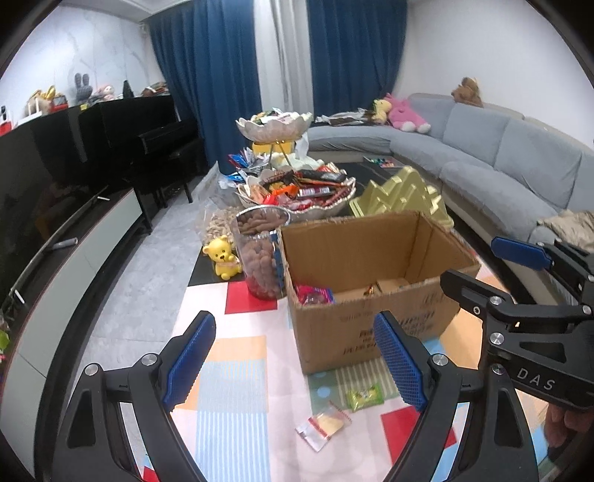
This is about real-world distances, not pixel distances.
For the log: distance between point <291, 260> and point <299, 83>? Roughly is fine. The distance is about 252 cm.
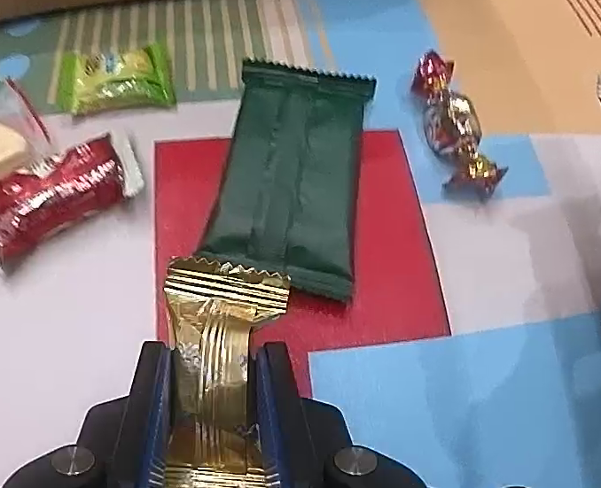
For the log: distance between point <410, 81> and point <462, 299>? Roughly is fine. The distance is about 10 cm.
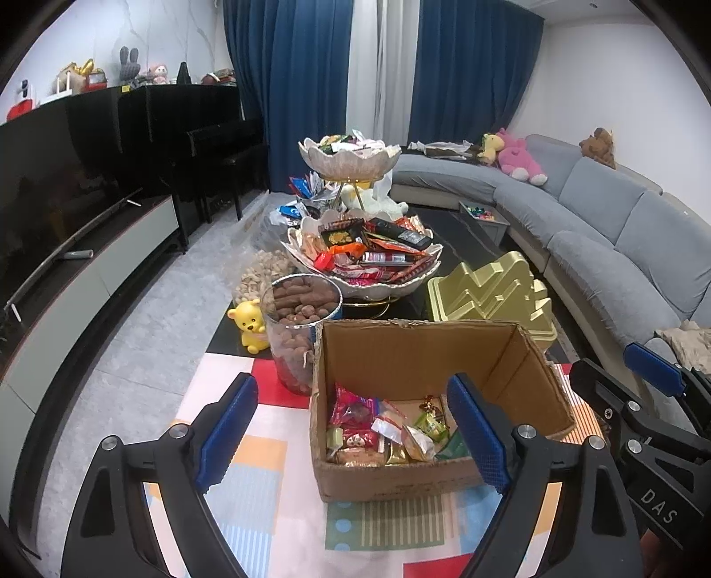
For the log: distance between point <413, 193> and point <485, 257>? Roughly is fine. The distance is about 118 cm.
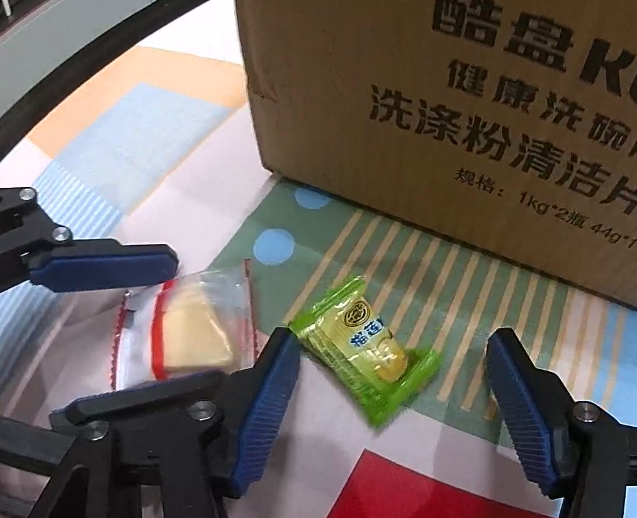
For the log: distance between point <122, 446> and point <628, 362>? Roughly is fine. The distance is about 16 cm.
